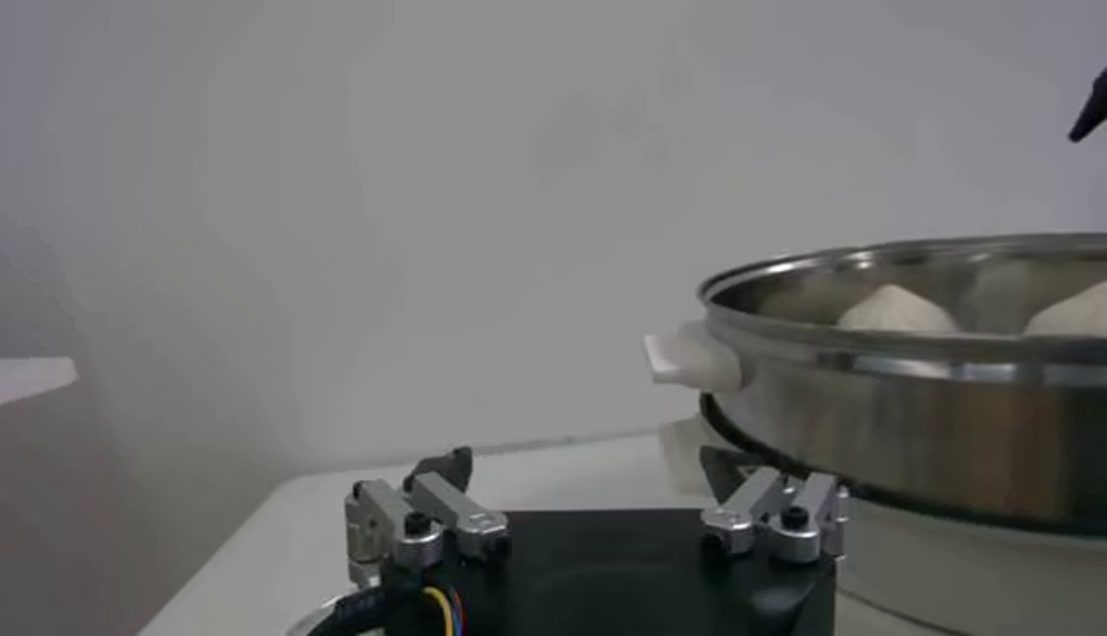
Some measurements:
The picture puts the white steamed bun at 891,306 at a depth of 37.4 cm.
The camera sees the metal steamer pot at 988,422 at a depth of 19.8 cm.
